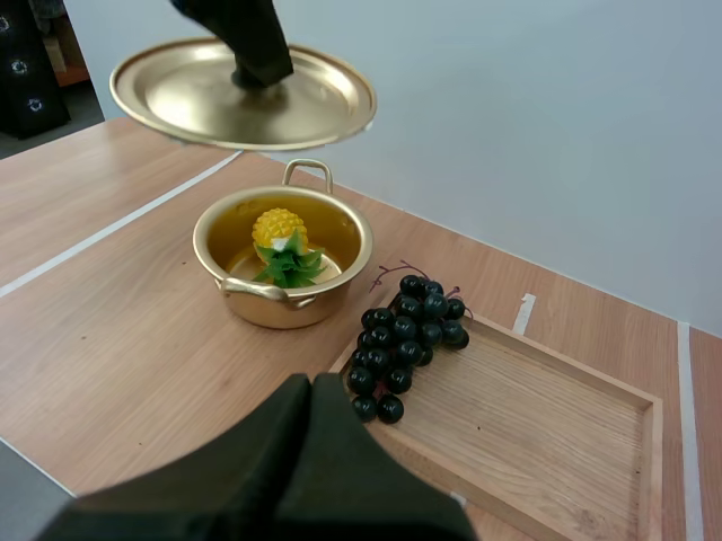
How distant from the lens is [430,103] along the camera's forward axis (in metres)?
0.482

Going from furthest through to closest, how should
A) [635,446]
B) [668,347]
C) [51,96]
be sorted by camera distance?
1. [51,96]
2. [668,347]
3. [635,446]

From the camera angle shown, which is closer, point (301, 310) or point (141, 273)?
point (301, 310)

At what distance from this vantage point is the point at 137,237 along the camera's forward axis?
0.489m

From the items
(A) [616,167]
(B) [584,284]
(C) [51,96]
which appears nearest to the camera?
(A) [616,167]

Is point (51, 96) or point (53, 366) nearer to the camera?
point (53, 366)

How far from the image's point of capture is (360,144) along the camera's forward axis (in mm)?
559

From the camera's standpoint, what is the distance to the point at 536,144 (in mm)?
452

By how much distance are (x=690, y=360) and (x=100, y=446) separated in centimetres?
55.0

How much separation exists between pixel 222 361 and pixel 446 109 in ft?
1.140

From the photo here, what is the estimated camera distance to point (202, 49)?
0.311 metres

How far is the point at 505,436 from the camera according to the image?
35.3 centimetres

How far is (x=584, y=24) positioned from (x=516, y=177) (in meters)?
0.157

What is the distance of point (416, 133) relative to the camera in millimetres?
511

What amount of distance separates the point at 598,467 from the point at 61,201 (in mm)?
626

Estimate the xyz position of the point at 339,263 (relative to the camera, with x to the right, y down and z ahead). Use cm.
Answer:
(-2.7, -1.3, 47.7)

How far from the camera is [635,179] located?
0.425m

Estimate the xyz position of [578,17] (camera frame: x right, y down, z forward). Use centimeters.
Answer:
(18.3, -22.1, 37.0)

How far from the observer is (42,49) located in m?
1.934

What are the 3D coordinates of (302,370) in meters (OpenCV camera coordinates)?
(-0.054, 0.085, 0.389)

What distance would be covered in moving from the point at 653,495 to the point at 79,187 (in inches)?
26.43

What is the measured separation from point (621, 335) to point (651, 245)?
0.329ft

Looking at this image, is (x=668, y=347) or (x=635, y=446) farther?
(x=668, y=347)
